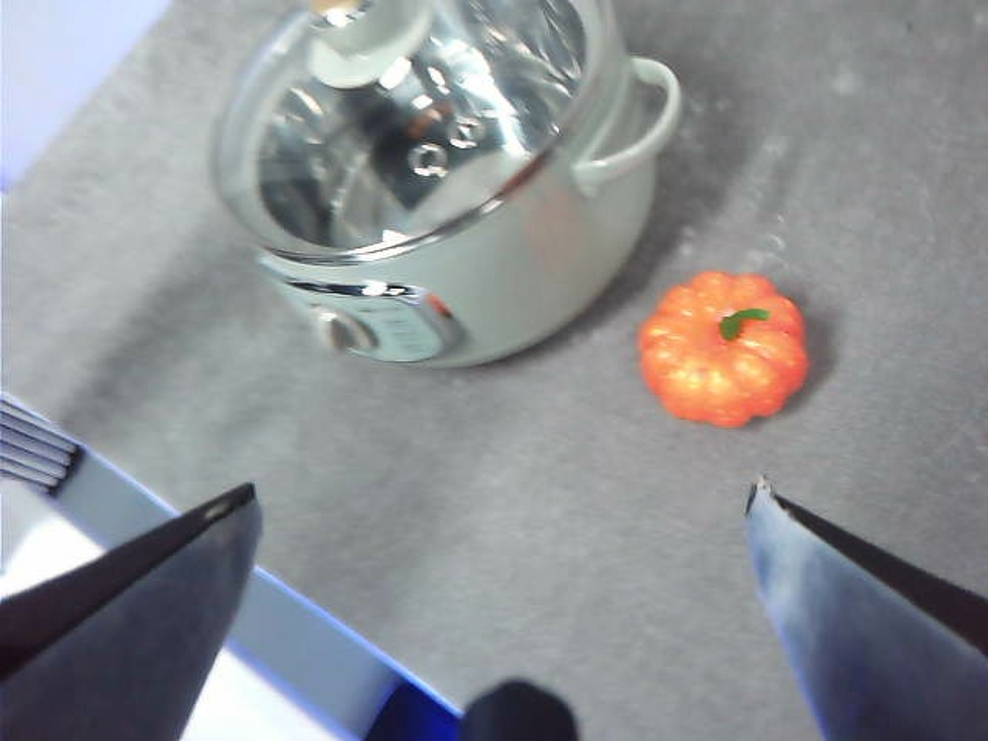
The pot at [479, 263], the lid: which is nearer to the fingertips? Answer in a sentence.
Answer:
When the pot and the lid are compared by distance to the fingertips, the closer is the pot.
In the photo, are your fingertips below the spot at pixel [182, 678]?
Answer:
No.
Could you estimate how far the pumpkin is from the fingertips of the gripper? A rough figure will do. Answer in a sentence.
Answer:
Distance from the claw tips to the pumpkin is estimated at 24 cm.
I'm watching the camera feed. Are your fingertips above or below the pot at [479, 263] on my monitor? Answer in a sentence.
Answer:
In the photo, the fingertips are below the pot at [479, 263].
